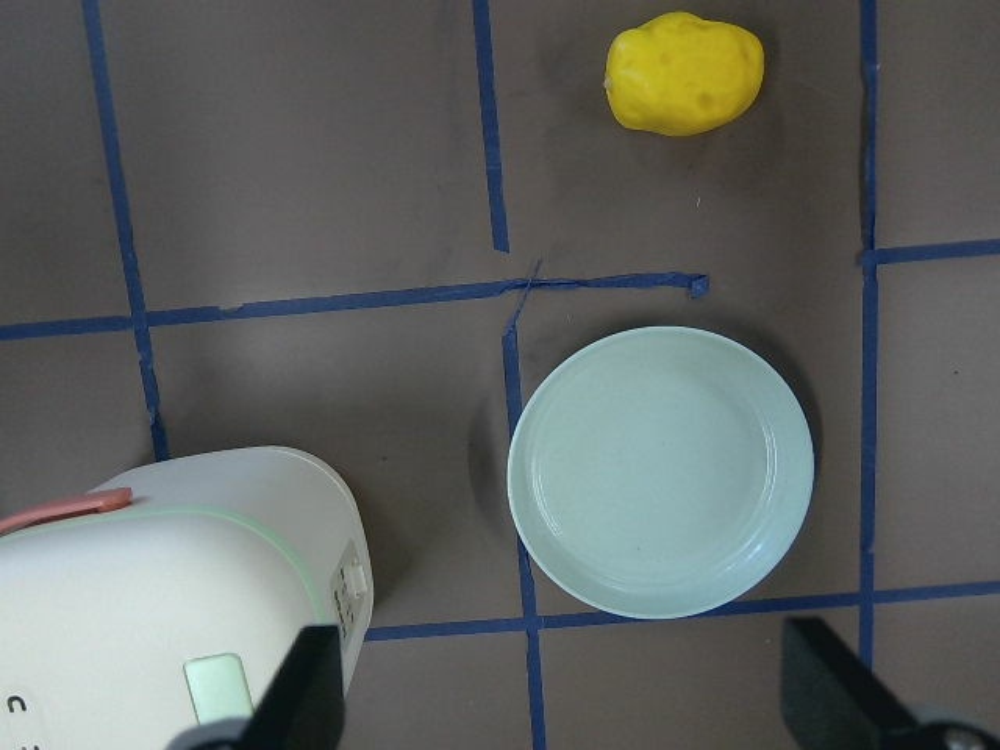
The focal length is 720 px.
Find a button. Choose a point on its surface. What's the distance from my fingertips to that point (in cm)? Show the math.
Where the fingertips would meet: pixel (558, 641), depth: about 16.0 cm
Button: pixel (216, 680), depth: about 32.2 cm
Forward = object depth - fingertip depth = 32.2 - 16.0 = 16.2 cm
Right of the fingertips: about -14.2 cm
Down from the fingertips: about 7.9 cm
Total distance = sqrt(forward^2 + right^2 + down^2) = sqrt(16.2^2 + (-14.2)^2 + 7.9^2) = 22.9 cm
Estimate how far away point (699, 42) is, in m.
0.40
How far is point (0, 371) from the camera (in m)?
0.49
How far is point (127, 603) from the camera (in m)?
0.32
